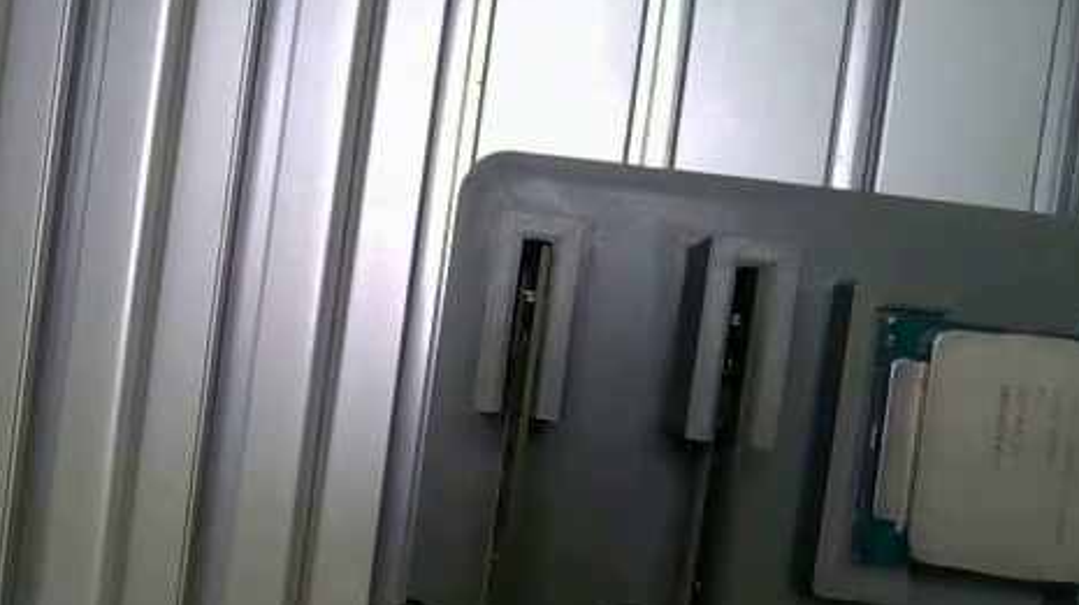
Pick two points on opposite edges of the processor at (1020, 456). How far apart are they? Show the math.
Physical size: about 4.2 cm
Edges: (1007, 579), (1034, 334)
Apparent size = sqrt((1034 - 1007)^2 + (579 - 334)^2) = 246 px
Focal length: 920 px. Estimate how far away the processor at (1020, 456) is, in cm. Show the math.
Depth = focal length * physical size / apparent size = 920 * 4.2 / 246 = 15.7 cm
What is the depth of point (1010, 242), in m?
0.17
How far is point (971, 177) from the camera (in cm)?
17.6
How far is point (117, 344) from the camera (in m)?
0.19
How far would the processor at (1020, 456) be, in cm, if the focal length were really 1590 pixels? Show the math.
Depth = focal length * physical size / apparent size = 1590 * 4.2 / 246 = 27.1 cm
